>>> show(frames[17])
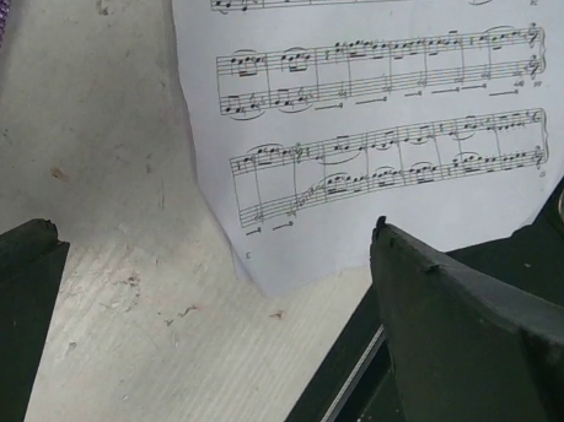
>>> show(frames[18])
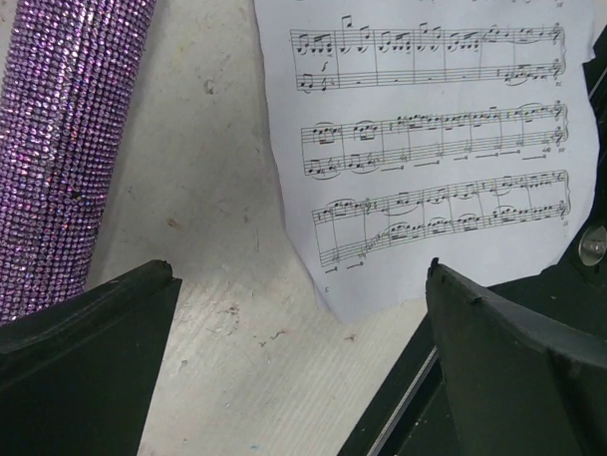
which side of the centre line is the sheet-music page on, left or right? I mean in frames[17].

right

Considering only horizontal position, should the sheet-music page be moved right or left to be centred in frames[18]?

left

